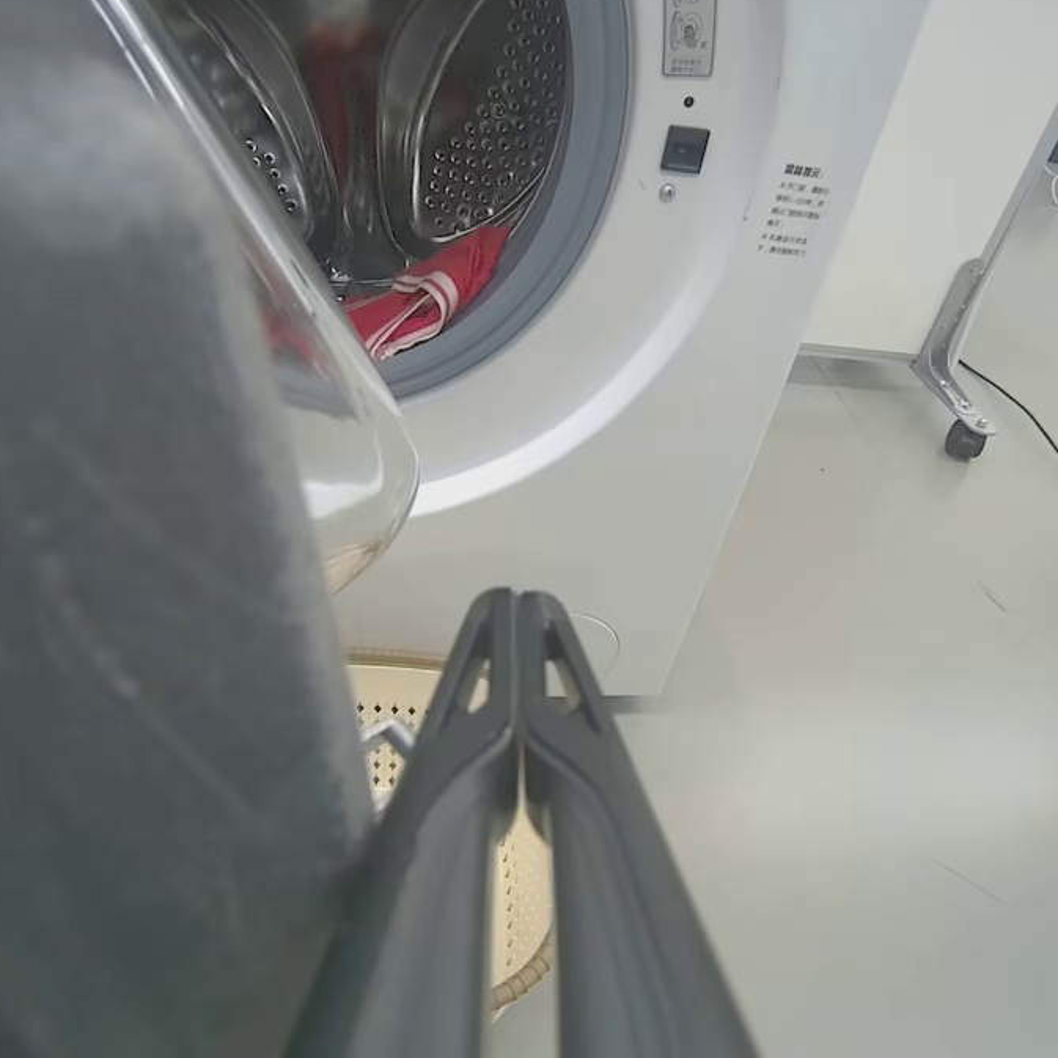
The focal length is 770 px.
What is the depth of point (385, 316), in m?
0.465
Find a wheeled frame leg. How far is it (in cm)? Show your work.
Pixel: (934, 360)
Edge pixels: (947, 294), (956, 457)
Size in pixels = √((956 − 947)² + (457 − 294)²) = 163 px
Real size ≈ 24.8 cm
Distance = focal length × real size / size in pixels = 770 × 24.8 / 163 = 117.2 cm
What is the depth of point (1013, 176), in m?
1.008
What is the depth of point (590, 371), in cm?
45.7
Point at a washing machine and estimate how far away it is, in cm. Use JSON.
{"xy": [606, 88], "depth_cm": 35.9}
